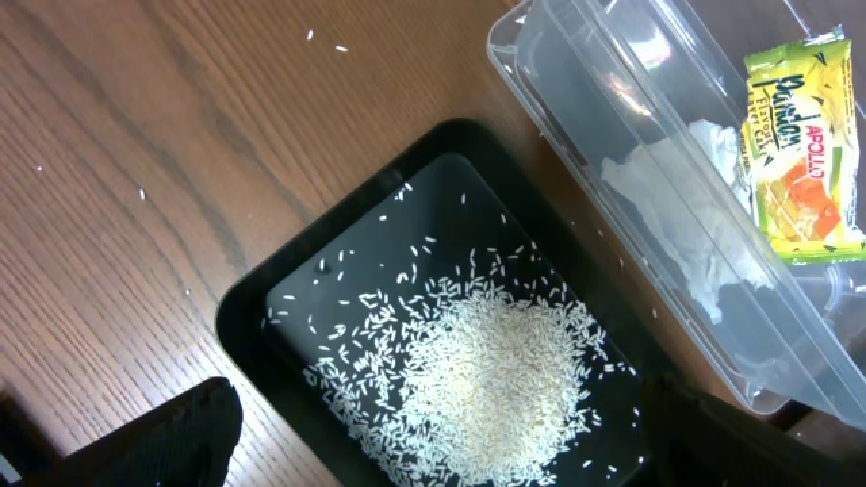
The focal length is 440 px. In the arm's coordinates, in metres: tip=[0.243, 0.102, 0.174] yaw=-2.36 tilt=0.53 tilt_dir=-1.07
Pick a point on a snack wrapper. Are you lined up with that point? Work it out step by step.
Snack wrapper: pixel (799, 134)
Where the gripper would land: (388, 312)
Offset right in the picture ≈ 0.234 m
Offset up in the picture ≈ 0.108 m
Picture right, in the arm's axes = (cos(yaw), sin(yaw)) = (cos(-2.36), sin(-2.36)) = (-0.710, -0.704)
Picture up, in the arm's axes = (-sin(yaw), cos(yaw)) = (0.704, -0.710)
Move = offset right × picture right + offset up × picture up = 0.234 × (-0.710, -0.704) + 0.108 × (0.704, -0.710) = (-0.090, -0.241) m
New position = tip + move = (0.243, 0.102) + (-0.090, -0.241) = (0.153, -0.139) m
Length of the move = √((-0.090)² + (-0.241)²) = 0.257 m
Lined up (within 0.02 m)? 0.257 ≥ 0.02, so no
